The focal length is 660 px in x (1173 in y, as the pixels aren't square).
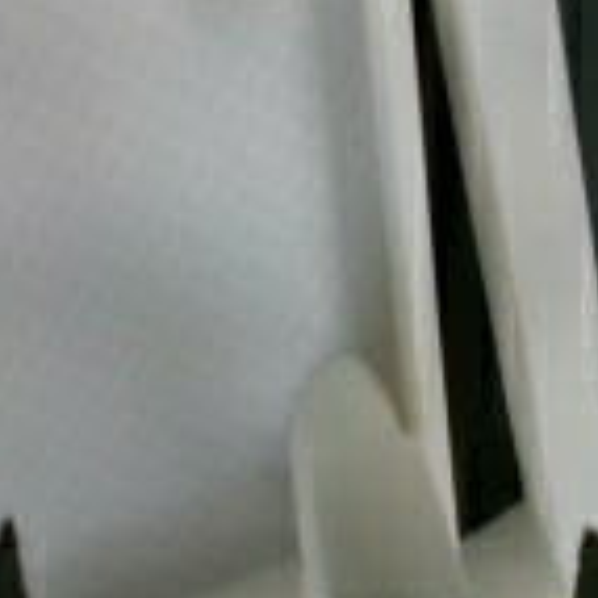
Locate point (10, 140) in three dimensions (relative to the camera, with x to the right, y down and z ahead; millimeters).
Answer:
(-79, -24, 175)

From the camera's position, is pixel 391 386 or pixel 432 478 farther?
pixel 391 386

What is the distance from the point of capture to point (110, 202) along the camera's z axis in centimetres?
18.2

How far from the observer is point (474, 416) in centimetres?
21.2

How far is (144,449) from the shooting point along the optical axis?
7.91 inches

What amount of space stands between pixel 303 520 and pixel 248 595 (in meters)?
0.039

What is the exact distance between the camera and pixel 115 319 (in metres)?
0.190

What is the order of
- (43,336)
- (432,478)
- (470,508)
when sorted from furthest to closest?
(470,508) → (43,336) → (432,478)

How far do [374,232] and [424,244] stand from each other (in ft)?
0.078

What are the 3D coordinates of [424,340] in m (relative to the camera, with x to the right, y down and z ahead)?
(0.033, 0.006, 0.176)

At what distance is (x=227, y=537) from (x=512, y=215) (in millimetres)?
102

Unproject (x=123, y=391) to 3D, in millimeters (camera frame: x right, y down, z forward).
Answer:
(-53, 16, 196)

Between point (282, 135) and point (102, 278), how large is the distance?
0.186 feet

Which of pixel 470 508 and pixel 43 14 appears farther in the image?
pixel 470 508

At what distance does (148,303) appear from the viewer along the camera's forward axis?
0.190 metres

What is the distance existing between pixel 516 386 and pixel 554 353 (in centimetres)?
1.6

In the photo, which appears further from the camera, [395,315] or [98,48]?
[395,315]

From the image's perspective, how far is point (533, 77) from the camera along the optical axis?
0.164 m

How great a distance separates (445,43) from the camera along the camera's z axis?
0.171 m

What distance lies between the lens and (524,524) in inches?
8.46

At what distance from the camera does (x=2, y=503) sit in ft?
0.654

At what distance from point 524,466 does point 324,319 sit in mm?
67

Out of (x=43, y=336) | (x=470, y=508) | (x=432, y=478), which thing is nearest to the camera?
(x=432, y=478)
